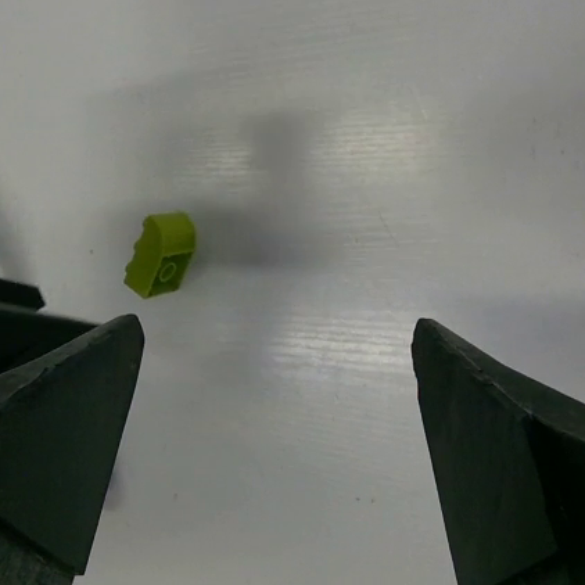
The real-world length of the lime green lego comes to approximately 2 in.
